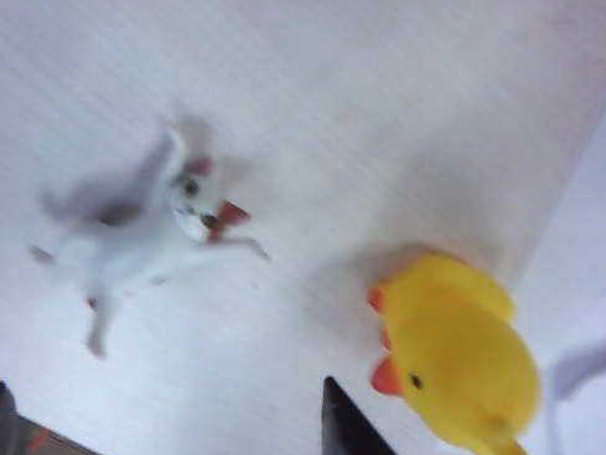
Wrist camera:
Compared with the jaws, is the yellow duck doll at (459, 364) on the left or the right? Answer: Right.
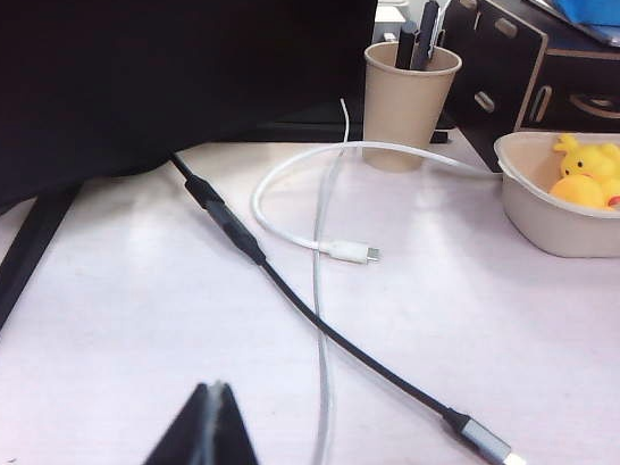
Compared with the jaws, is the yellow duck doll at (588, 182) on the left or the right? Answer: Right.
